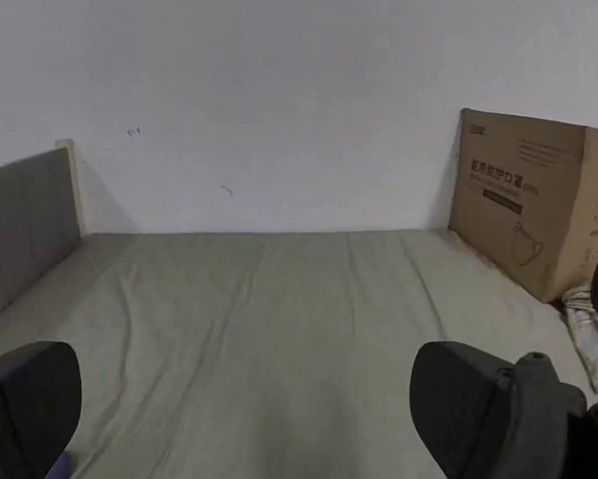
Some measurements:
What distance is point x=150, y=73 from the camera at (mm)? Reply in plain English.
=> 909 millimetres.
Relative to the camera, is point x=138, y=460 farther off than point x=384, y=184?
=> no
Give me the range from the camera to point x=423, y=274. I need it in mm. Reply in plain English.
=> 934 millimetres from the camera.
